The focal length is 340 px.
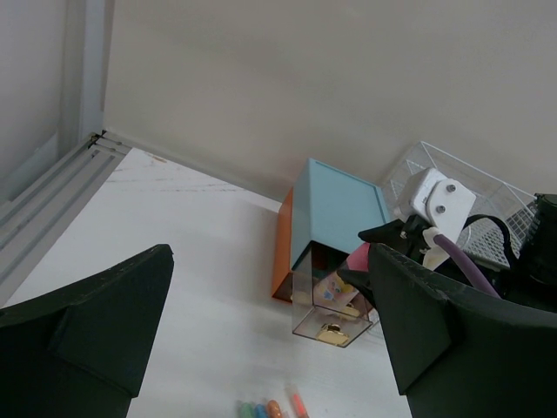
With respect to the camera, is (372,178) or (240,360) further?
(372,178)

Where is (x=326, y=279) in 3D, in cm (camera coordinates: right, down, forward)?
(5.7, 8.1, 42.6)

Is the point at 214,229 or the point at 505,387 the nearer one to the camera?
the point at 505,387

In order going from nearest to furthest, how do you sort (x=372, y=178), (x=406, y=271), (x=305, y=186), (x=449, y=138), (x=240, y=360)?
(x=406, y=271), (x=240, y=360), (x=305, y=186), (x=449, y=138), (x=372, y=178)

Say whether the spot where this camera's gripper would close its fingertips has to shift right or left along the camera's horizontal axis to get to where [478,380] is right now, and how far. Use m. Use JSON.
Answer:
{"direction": "right", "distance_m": 0.044}

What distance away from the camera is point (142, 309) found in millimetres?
118

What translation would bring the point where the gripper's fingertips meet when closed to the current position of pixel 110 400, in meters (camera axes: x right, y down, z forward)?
(-0.043, 0.037, -0.053)

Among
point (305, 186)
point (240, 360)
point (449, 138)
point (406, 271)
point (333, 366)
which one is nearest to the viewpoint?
point (406, 271)

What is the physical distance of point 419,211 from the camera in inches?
9.45

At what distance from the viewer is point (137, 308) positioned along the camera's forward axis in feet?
0.373

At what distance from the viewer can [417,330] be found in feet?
0.308

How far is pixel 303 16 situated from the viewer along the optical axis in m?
0.561

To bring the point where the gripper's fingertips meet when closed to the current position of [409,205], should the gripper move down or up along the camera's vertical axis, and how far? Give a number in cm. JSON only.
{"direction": "up", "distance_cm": 2.2}

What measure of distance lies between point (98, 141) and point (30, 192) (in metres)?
0.197

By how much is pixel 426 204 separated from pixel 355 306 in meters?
0.211

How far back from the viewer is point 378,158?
715mm

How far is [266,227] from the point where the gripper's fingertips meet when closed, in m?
0.528

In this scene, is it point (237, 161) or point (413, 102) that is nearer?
point (413, 102)

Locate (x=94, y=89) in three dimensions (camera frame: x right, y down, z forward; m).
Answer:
(-0.376, -0.251, 0.679)

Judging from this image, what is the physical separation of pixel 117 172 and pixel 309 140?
0.373 meters

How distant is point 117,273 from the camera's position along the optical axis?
0.106 metres

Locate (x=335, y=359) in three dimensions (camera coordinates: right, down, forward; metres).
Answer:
(0.083, 0.223, 0.521)

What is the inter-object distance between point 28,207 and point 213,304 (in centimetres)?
31.5

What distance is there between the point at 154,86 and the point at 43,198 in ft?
0.933

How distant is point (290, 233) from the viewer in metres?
0.582

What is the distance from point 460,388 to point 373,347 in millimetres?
542

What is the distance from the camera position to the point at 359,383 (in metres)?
0.506
